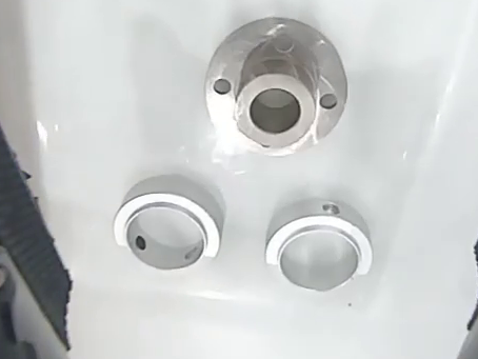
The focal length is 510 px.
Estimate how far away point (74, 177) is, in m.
0.230
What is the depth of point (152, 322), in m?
0.270
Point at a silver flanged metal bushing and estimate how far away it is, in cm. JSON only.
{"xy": [275, 77], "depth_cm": 18.0}
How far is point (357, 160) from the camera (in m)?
0.222
